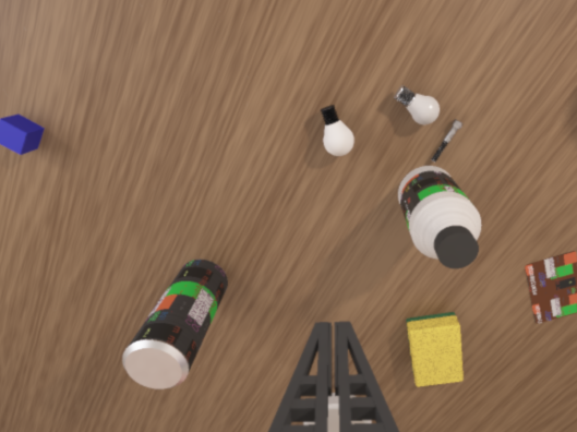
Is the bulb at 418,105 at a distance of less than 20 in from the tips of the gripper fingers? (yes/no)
Yes
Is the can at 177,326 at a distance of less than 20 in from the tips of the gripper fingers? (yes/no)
Yes
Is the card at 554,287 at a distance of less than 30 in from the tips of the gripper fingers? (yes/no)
Yes
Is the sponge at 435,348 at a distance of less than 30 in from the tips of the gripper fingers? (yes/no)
Yes
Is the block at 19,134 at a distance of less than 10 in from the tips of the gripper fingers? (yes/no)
No
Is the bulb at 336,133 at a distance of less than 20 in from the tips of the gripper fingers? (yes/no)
Yes
